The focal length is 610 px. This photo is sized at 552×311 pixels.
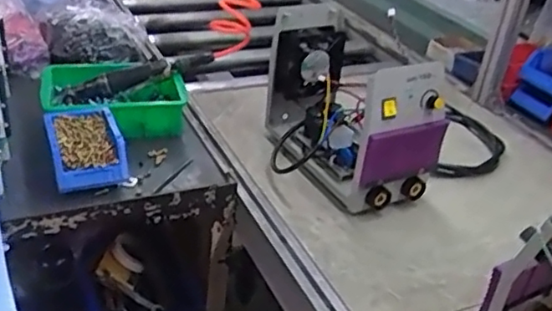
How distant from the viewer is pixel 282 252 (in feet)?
2.895

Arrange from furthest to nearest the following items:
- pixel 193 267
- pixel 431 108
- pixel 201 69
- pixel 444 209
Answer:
pixel 201 69 > pixel 193 267 > pixel 444 209 > pixel 431 108

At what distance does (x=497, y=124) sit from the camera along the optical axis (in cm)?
129.4

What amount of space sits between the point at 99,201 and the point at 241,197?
22.1 cm

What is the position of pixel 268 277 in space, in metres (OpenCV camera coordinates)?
(-0.011, 0.183, 0.921)

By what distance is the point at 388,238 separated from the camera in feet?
3.055

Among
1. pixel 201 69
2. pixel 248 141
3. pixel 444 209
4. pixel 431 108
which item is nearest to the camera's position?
pixel 431 108

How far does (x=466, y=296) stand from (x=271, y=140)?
46.0cm

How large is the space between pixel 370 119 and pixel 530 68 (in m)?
0.598

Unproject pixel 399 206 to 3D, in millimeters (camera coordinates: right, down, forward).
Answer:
(201, 84, 1003)

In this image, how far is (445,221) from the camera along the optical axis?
1.003 m

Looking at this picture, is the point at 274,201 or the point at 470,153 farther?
the point at 470,153

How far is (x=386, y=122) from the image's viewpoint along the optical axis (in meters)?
0.897

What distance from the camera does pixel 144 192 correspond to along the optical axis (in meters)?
0.940

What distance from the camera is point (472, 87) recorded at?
140.4cm

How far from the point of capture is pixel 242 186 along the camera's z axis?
39.42 inches

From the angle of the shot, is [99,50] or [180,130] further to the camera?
[99,50]

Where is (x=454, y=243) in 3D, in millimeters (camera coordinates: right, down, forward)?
(275, 136, 949)

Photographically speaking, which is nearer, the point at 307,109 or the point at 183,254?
the point at 307,109

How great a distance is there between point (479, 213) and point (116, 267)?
0.714 metres

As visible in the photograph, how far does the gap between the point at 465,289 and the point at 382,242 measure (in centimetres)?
13.6

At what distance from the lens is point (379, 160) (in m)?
0.940
